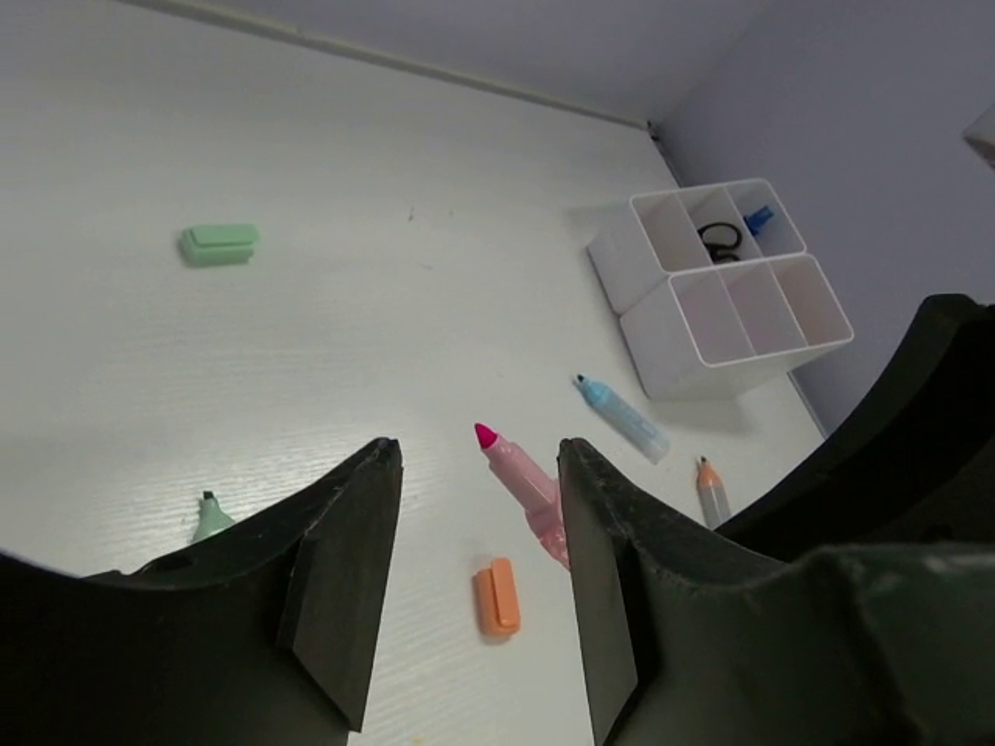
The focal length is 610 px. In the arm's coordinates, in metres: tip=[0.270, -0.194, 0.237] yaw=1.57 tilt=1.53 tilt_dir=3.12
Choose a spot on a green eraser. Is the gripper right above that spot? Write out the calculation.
Green eraser: at (209, 244)
Spot straight below the gripper: (265, 641)
Offset right in the image ≈ -0.089 m
Offset up in the image ≈ 0.218 m
Image right, in the arm's axes = (cos(yaw), sin(yaw)) = (cos(1.57), sin(1.57)) = (0.001, 1.000)
Image up, in the arm's axes = (-sin(yaw), cos(yaw)) = (-1.000, 0.001)
Move = offset right * image right + offset up * image up = -0.089 * (0.001, 1.000) + 0.218 * (-1.000, 0.001) = (-0.218, -0.089) m
New position = tip + move = (0.270, -0.194) + (-0.218, -0.089) = (0.052, -0.283) m
Distance to move = sqrt((-0.218)^2 + (-0.089)^2) = 0.235 m
Lined up (within 0.02 m)? 0.235 >= 0.02, so no
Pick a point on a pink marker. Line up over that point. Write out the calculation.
Pink marker: at (530, 485)
Spot straight below the gripper: (265, 641)
Offset right in the image ≈ 0.027 m
Offset up in the image ≈ 0.004 m
Image right, in the arm's axes = (cos(yaw), sin(yaw)) = (cos(1.57), sin(1.57)) = (0.001, 1.000)
Image up, in the arm's axes = (-sin(yaw), cos(yaw)) = (-1.000, 0.001)
Move = offset right * image right + offset up * image up = 0.027 * (0.001, 1.000) + 0.004 * (-1.000, 0.001) = (-0.004, 0.027) m
New position = tip + move = (0.270, -0.194) + (-0.004, 0.027) = (0.266, -0.167) m
Distance to move = sqrt((-0.004)^2 + 0.027^2) = 0.027 m
Lined up before the move (within 0.02 m)? 0.027 >= 0.02, so no
